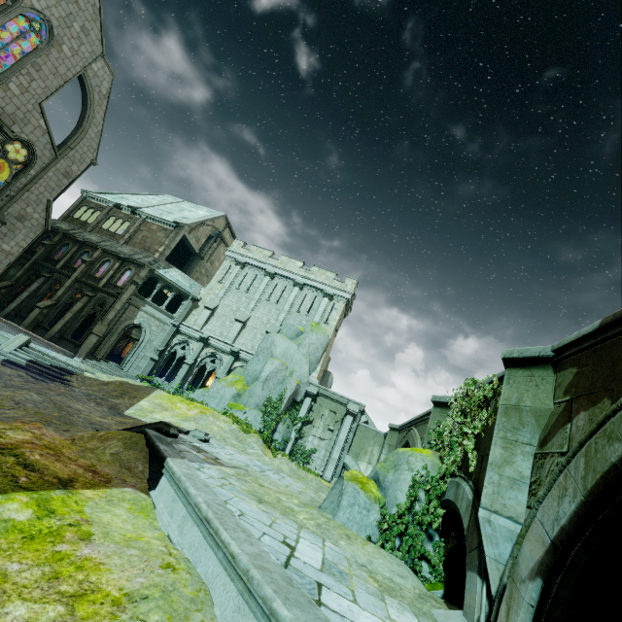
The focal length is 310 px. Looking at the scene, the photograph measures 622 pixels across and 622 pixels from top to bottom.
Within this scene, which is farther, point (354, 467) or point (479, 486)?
point (354, 467)

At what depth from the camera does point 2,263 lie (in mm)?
22219

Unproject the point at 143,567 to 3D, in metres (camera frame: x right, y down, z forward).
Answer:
(-2.33, 3.56, 4.32)

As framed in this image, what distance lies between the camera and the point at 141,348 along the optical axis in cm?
2705

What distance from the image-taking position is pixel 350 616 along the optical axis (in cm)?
396

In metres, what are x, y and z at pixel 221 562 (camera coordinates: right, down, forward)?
(-1.26, 3.53, 4.38)

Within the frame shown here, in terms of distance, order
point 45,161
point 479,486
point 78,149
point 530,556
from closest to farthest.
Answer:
1. point 530,556
2. point 479,486
3. point 45,161
4. point 78,149

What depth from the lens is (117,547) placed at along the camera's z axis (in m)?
4.62

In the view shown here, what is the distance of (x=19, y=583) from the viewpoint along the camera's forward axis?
3.62 meters

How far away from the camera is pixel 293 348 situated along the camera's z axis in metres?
25.9

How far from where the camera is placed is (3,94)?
19.3 metres

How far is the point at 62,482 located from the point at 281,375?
59.7 feet

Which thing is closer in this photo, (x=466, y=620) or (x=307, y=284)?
(x=466, y=620)

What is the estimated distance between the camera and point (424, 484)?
8.40 meters

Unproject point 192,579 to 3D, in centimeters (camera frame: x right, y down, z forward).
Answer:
(-167, 380, 440)

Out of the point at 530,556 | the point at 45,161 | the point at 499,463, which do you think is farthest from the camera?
the point at 45,161

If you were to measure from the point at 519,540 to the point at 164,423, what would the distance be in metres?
9.72

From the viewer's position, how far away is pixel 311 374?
2628cm

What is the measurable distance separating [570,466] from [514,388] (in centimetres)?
198

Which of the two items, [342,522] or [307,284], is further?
[307,284]

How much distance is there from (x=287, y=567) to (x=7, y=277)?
120 feet

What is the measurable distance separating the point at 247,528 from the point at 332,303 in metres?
24.8

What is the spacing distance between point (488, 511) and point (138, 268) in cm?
3000
